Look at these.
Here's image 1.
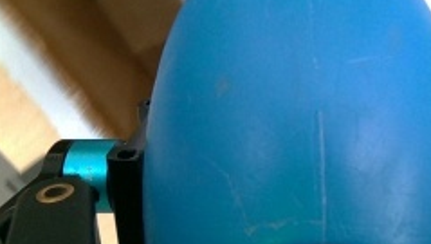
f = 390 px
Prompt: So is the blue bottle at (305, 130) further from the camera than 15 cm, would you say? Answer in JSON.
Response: {"answer": false}

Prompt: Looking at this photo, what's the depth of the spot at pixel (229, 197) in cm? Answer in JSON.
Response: {"answer_cm": 6.6}

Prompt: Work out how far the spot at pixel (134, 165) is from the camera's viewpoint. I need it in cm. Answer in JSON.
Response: {"answer_cm": 8.6}

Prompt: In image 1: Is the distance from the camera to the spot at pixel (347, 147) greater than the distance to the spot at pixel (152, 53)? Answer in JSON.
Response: {"answer": false}

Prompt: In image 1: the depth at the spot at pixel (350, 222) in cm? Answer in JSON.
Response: {"answer_cm": 6.1}

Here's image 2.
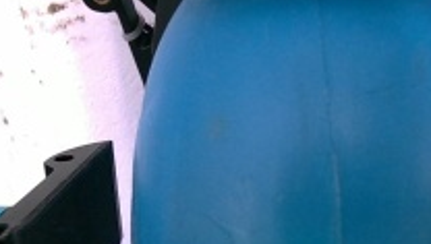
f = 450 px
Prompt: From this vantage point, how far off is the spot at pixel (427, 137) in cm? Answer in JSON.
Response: {"answer_cm": 5.9}

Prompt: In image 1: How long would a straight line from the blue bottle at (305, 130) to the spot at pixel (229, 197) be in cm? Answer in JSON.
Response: {"answer_cm": 1.7}

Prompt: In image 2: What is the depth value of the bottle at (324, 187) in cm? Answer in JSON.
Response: {"answer_cm": 5.9}

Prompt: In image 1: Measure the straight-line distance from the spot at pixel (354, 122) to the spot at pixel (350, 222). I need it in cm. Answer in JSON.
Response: {"answer_cm": 1.7}

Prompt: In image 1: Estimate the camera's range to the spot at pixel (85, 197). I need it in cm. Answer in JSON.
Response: {"answer_cm": 7.5}

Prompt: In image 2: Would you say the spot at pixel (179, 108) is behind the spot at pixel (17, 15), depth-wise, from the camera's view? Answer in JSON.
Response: {"answer": false}

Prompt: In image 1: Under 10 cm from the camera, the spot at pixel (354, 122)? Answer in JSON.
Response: {"answer": true}

